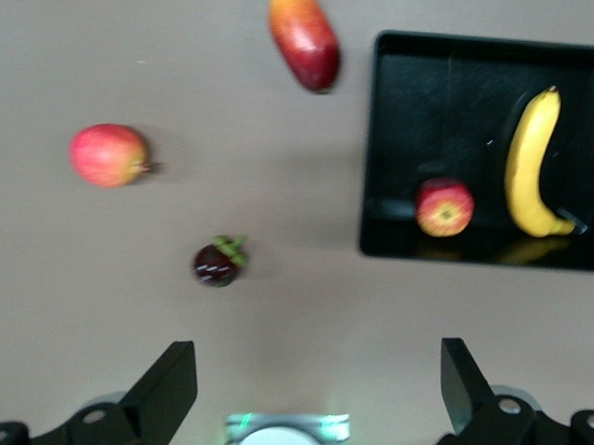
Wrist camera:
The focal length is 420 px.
Determine how far the end effector tips are from the banana seen at (531, 214). Measure in centimetres.
42.8cm
